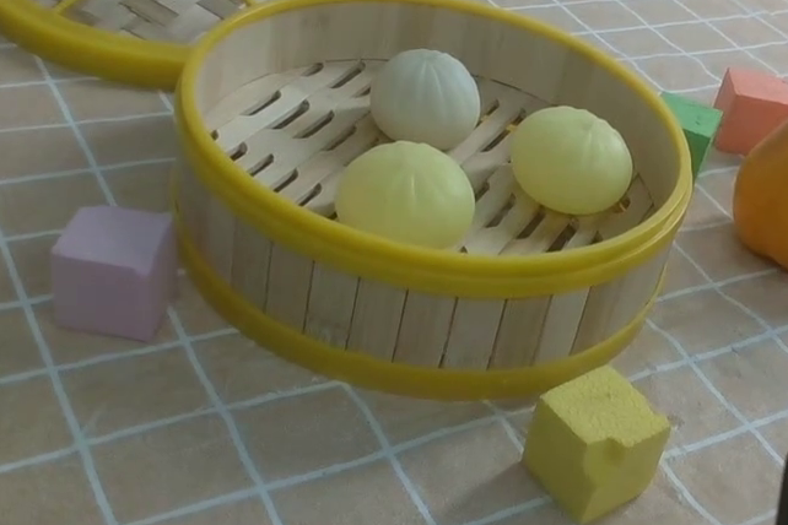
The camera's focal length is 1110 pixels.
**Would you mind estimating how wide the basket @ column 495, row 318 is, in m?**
0.195 meters

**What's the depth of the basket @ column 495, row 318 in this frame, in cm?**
40.5 centimeters

